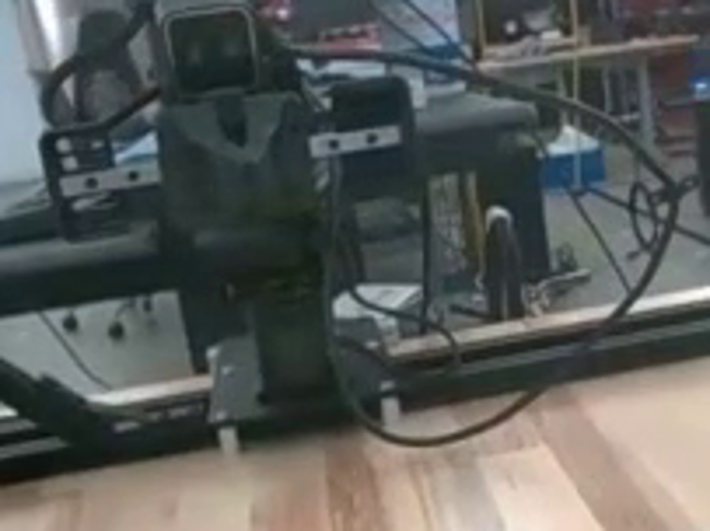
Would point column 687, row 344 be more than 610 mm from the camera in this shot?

Yes

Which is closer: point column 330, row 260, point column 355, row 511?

Point column 355, row 511

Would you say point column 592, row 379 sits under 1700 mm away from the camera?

Yes

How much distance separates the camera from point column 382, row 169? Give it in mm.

650 mm

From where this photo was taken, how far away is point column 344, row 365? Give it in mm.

767 mm

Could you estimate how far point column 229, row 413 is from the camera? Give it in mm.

746 mm

